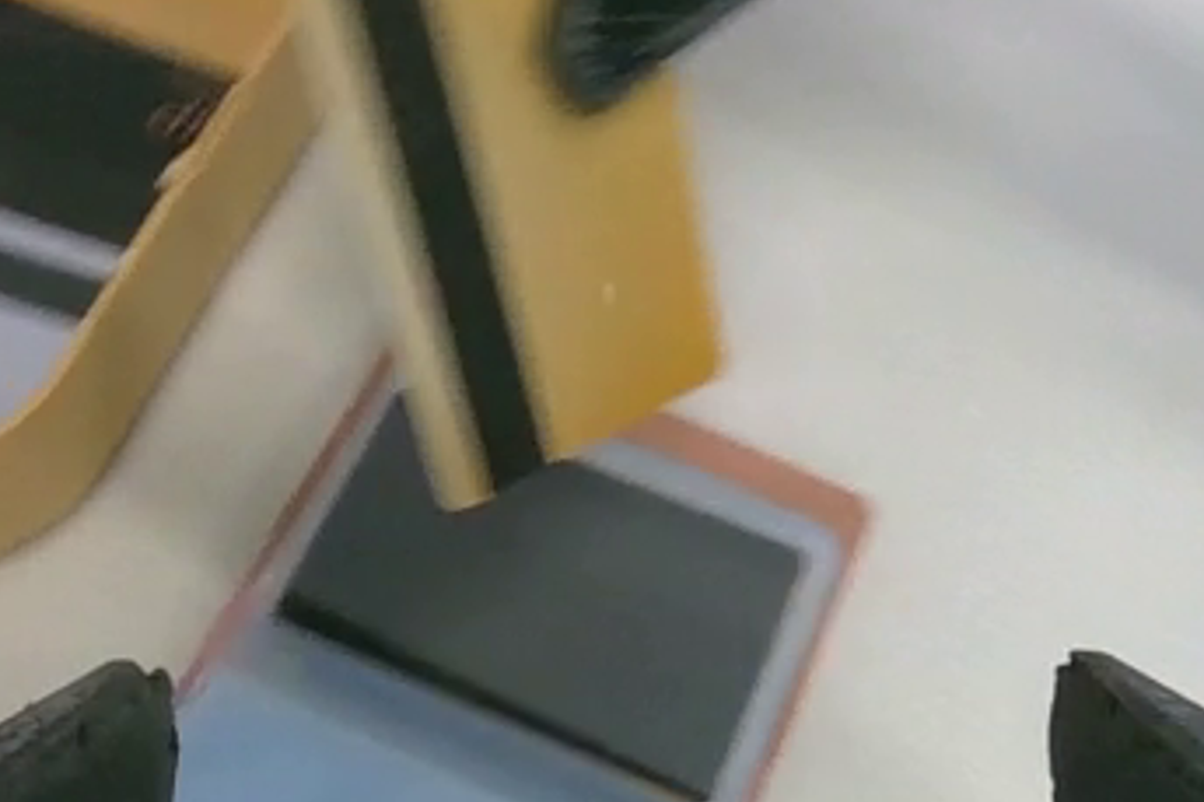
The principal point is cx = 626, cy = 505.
[request] position of the dark card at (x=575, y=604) wrt camera, x right, y down, z forward, units meters?
[reply] -0.009, 0.018, 0.274
